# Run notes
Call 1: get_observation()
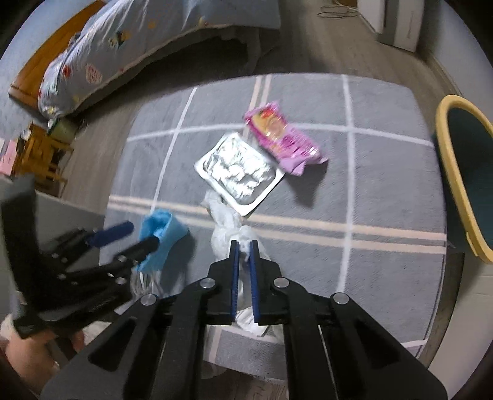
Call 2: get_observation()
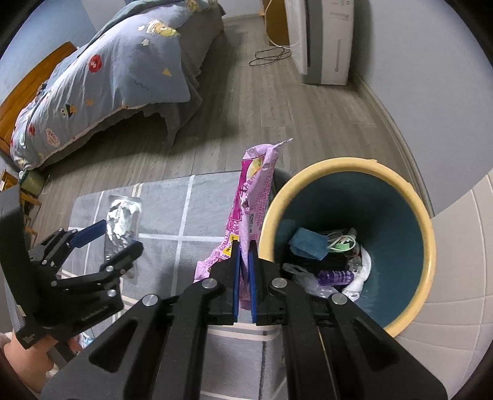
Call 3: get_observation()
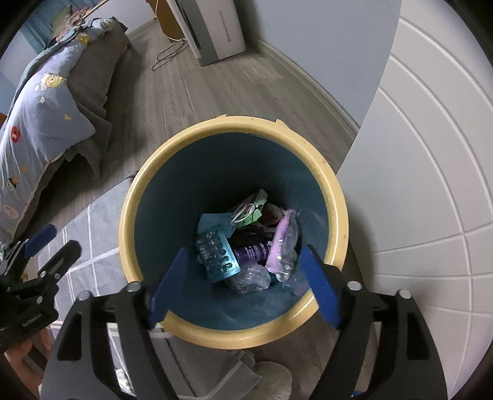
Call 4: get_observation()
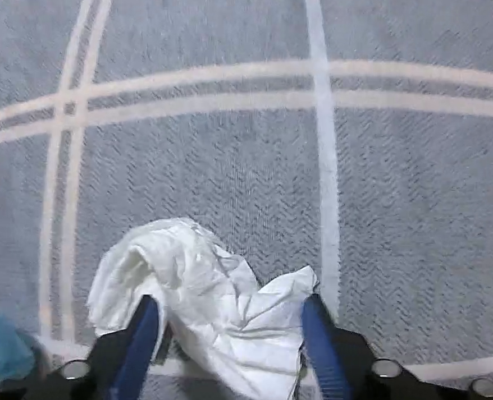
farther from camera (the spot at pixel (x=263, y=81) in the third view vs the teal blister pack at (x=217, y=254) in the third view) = the spot at pixel (x=263, y=81) in the third view
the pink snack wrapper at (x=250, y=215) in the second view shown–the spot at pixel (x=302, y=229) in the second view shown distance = 277 mm
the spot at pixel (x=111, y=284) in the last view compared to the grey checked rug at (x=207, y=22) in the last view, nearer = the spot at pixel (x=111, y=284) in the last view
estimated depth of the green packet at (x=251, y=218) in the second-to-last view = 326 mm
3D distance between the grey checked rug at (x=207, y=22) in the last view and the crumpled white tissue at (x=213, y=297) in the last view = 126 mm
